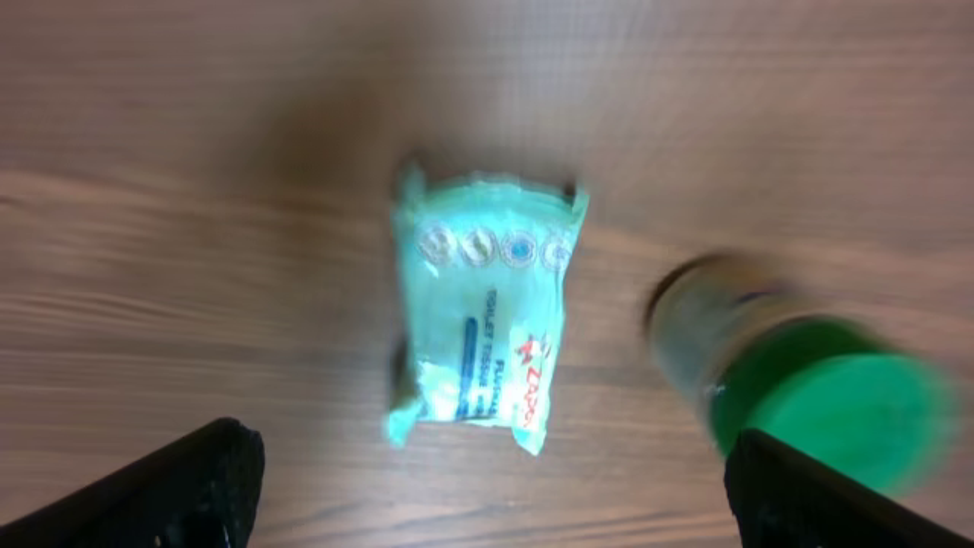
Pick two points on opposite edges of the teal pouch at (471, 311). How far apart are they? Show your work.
Physical size ≈ 6.4 cm
Edge pixels: (405, 305), (564, 320)
Size in pixels = √((564 − 405)² + (320 − 305)²) = 160 px
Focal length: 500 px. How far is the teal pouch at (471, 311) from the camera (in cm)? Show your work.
Depth = focal length × physical size ÷ size in pixels = 500 × 6.4 ÷ 160 = 20.0 cm
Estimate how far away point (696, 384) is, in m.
0.187
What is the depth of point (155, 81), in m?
0.180
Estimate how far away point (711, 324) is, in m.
0.190
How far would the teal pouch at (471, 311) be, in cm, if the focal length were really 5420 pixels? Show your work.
Depth = focal length × physical size ÷ size in pixels = 5420 × 6.4 ÷ 160 = 216.8 cm
